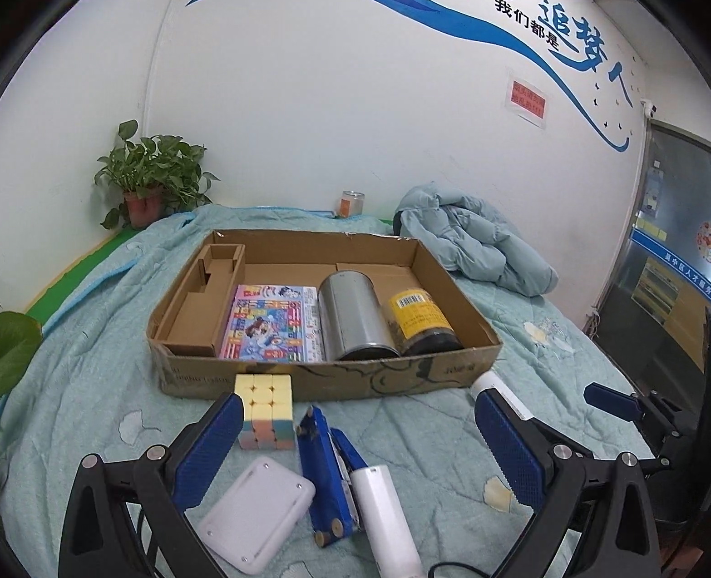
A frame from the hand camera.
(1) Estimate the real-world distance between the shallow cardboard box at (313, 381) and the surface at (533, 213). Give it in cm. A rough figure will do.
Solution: ~158 cm
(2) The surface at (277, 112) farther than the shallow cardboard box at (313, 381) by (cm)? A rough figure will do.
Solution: ~60 cm
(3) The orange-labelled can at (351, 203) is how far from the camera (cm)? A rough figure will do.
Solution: ~108 cm
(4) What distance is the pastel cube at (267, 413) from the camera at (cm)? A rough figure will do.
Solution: ~25 cm
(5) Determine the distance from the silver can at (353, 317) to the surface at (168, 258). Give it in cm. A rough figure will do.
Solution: ~57 cm
